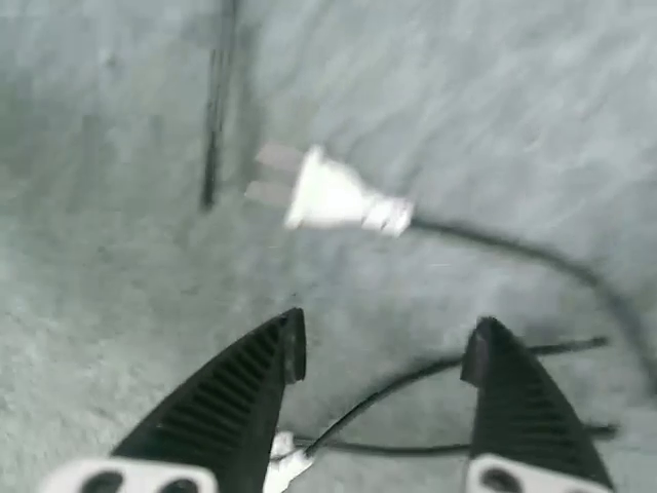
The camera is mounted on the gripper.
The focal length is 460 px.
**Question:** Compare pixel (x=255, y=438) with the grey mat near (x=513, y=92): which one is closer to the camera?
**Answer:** Pixel (x=255, y=438)

